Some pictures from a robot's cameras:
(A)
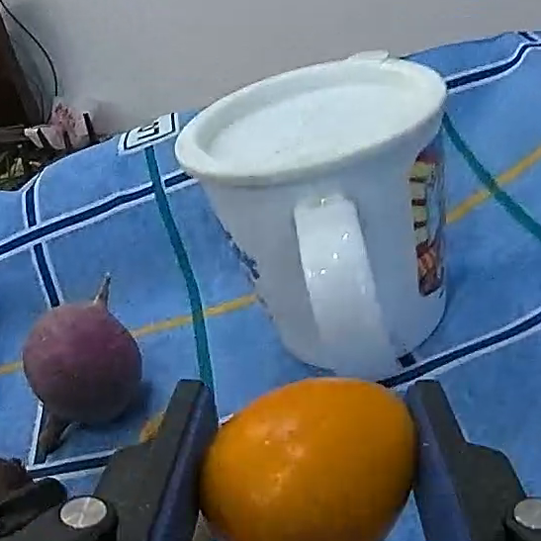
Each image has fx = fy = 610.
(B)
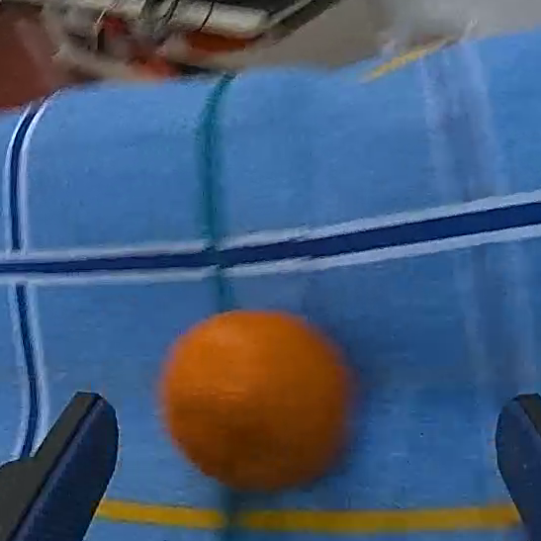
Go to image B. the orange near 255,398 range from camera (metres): 0.135
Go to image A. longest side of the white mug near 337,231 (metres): 0.124
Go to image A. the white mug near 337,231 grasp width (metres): 0.079
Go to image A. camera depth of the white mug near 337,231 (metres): 0.178
